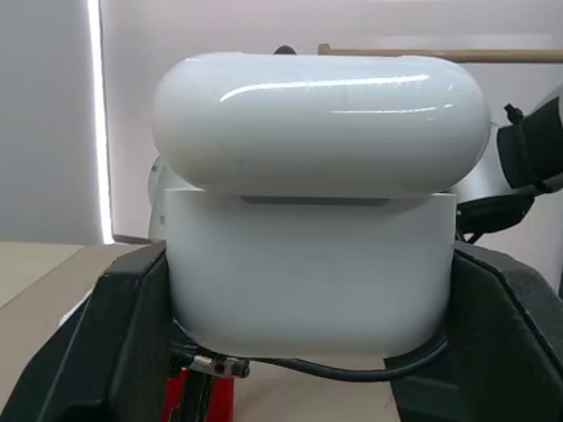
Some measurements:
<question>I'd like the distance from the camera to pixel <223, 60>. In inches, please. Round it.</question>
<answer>3</answer>
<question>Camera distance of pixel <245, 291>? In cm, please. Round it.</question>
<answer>9</answer>
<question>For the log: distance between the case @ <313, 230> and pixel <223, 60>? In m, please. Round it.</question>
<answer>0.03</answer>
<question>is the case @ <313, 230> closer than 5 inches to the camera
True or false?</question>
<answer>true</answer>
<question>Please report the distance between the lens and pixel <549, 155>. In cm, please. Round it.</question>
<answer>33</answer>
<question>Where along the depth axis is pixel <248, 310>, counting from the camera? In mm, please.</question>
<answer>88</answer>
